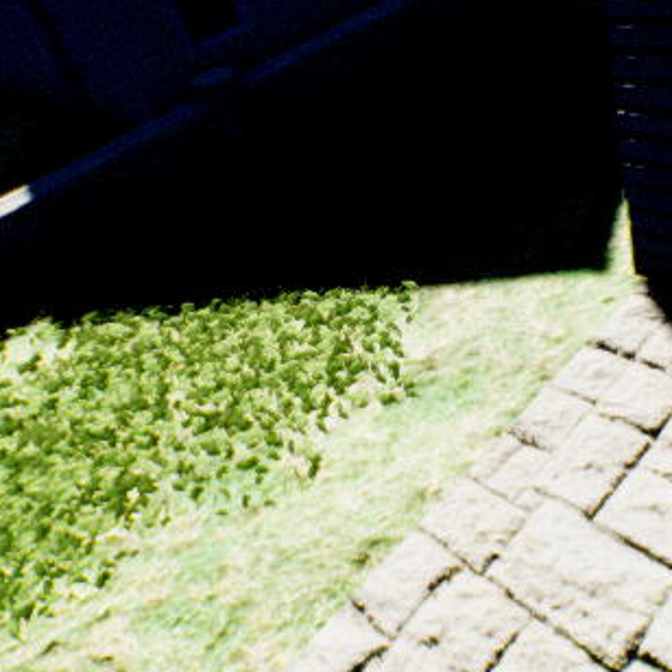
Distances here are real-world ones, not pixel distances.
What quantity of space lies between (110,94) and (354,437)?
25.3 feet

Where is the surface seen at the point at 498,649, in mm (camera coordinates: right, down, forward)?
(684, 1257, 2982)

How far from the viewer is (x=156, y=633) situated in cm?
361

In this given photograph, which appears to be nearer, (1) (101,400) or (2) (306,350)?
(2) (306,350)

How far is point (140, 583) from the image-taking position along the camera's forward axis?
3865 millimetres

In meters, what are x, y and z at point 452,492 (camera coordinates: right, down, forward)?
(0.61, 0.77, 3.62)

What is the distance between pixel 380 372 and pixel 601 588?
6.18 ft

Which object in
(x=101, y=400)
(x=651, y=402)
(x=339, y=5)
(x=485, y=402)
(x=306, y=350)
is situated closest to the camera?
(x=651, y=402)

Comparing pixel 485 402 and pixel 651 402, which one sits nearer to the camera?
pixel 651 402

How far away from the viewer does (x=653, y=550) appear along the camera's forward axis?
9.98 feet

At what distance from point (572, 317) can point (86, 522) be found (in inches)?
122

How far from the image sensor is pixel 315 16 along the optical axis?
9947 mm

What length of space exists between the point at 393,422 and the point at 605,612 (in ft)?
5.08

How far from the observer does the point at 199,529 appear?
158 inches

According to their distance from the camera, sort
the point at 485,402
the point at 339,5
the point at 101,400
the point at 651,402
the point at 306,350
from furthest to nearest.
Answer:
the point at 339,5 → the point at 101,400 → the point at 306,350 → the point at 485,402 → the point at 651,402

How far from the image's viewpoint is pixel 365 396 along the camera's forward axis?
4.28m

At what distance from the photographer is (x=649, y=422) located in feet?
11.6

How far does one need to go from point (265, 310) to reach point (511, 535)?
2.63m

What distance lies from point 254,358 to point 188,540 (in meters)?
1.33

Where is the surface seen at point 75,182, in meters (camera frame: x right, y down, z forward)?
(-2.42, -1.49, 6.73)

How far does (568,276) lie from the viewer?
4581 mm

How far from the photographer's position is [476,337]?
4.42 meters
